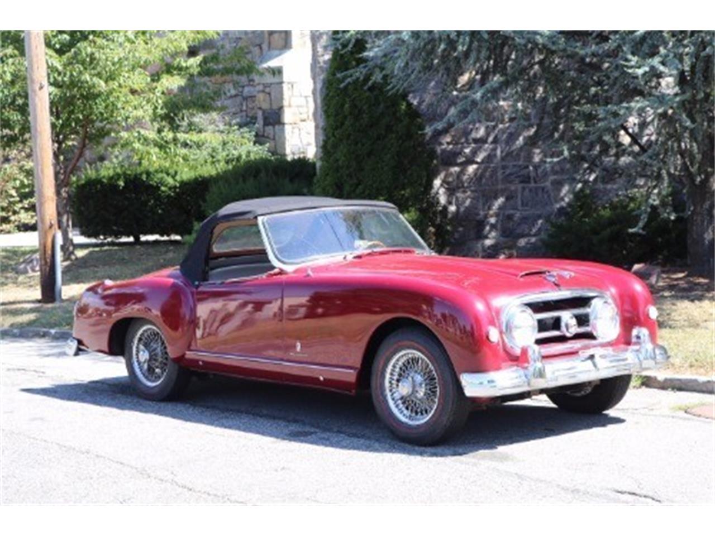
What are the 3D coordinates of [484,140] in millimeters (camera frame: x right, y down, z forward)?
(1745, -1745, 16625)

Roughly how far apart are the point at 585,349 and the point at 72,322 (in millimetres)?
8238

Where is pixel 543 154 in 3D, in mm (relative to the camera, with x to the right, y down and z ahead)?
(2482, -1507, 16125)

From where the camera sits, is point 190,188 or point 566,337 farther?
point 190,188

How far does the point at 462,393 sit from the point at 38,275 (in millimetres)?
13809

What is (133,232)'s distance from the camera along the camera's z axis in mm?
22422

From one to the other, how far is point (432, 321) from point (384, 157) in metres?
8.69

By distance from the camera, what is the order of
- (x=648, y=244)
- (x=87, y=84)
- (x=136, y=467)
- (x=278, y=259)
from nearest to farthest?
1. (x=136, y=467)
2. (x=278, y=259)
3. (x=648, y=244)
4. (x=87, y=84)

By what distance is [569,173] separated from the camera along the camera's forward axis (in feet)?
53.1

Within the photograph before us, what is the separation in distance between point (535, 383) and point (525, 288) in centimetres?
62

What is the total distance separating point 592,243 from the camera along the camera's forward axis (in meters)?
15.0

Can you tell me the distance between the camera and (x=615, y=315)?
25.0 ft

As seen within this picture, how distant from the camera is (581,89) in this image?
515 inches

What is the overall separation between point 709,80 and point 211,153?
14410 millimetres

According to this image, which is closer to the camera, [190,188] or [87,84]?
[87,84]

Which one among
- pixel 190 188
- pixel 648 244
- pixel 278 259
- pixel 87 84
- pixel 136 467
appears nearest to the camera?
pixel 136 467

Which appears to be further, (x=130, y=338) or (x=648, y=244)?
(x=648, y=244)

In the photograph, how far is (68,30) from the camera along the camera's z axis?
19000 millimetres

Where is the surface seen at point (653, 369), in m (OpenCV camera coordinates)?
(2.01, 0.69, 8.24)

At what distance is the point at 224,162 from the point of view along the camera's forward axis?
959 inches

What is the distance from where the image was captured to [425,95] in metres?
16.1

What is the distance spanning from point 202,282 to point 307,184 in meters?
9.40

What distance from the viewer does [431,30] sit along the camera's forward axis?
12.3 meters
